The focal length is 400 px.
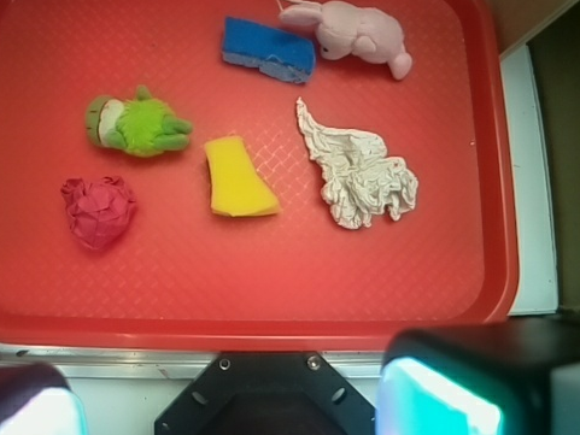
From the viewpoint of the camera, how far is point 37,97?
0.272 metres

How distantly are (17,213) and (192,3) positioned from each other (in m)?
0.207

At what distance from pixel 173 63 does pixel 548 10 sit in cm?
27.0

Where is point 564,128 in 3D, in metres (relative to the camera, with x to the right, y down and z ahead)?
(0.216, -0.070, 0.324)

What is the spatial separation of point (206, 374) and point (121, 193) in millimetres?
129

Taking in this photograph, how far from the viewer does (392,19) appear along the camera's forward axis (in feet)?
0.945

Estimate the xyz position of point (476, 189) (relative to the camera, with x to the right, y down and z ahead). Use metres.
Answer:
(0.143, -0.021, 0.319)

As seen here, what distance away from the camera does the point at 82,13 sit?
284 mm

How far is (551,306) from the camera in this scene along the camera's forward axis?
0.326m

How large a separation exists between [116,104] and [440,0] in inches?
10.67

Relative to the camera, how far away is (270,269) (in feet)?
0.936

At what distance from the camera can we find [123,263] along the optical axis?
269 mm

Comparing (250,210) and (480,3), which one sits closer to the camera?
(250,210)

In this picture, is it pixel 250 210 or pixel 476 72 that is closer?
pixel 250 210

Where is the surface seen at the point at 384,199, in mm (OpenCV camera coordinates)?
(63, -12, 275)

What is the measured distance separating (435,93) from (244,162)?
168 mm

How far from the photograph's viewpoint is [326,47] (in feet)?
0.956

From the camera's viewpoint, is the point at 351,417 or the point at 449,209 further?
the point at 449,209

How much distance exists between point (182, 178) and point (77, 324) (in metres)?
0.126

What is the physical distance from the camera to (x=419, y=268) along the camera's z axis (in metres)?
0.303

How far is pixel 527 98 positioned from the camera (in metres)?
0.342
